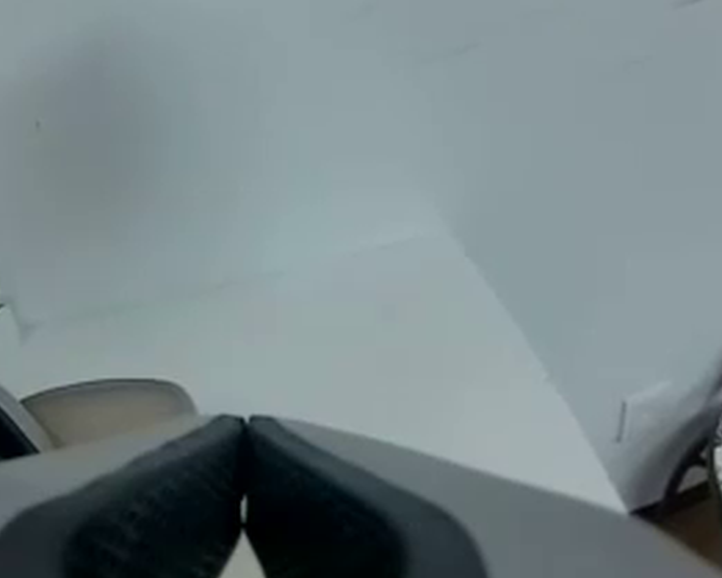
| real distance the spot at pixel (460, 239) to the spot at pixel (81, 145) | 488 mm. |
| distance camera to the spot at pixel (499, 98) | 436 mm. |
| true distance the spot at pixel (203, 308) to the spot at pixel (499, 98) | 416 mm. |
| distance camera to the spot at pixel (460, 239) | 509 mm. |
| depth reading for the spot at pixel (560, 89) | 436 mm. |
| distance camera to the spot at pixel (239, 178) | 458 mm. |
